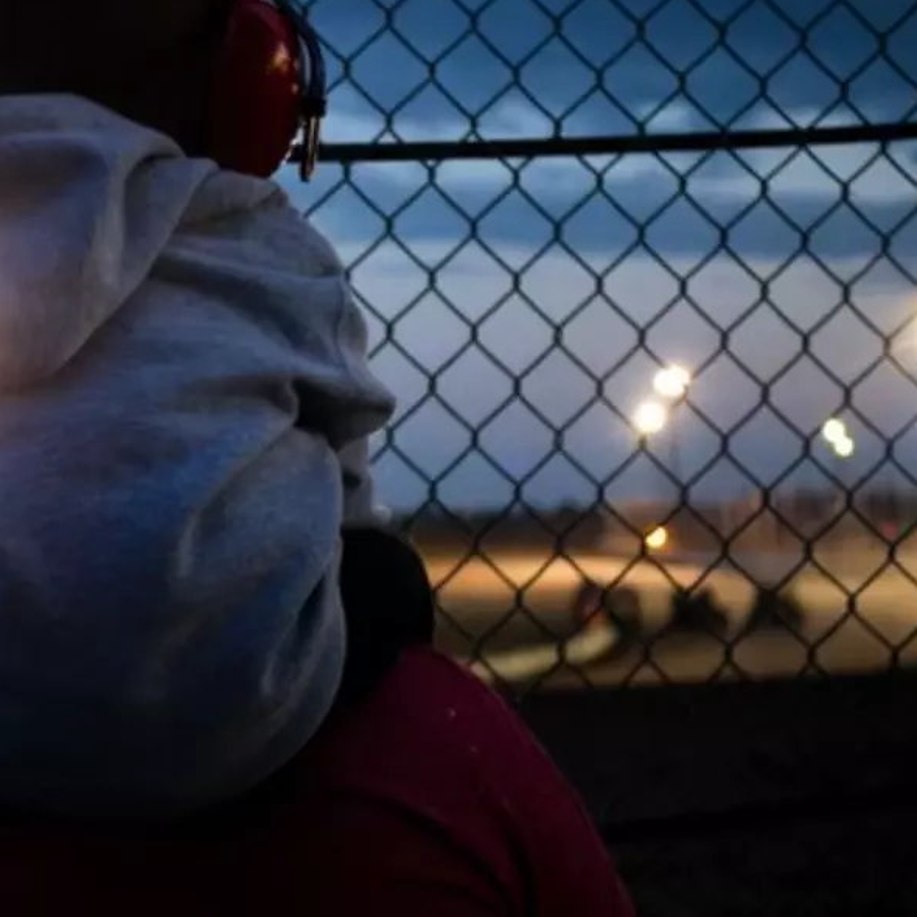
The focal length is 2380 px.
How far away from the viewer does the surface at (403, 662) sit? Measure in m. Round it.
Answer:
around 1.14m
What distance is the red ear protection headphones from the camera at? Measure in m. Round it.
Answer:
around 1.21m
Give the depth of the gray hooded sweatshirt relative to the camera. Measure in m. Round it.
Answer:
around 1.05m
How far back from the lens is the red shirt? Measure in m. Round it.
Answer:
around 1.08m
Say the depth of the surface at (280, 317). Measure in m. Round it.
Answer:
around 1.11m
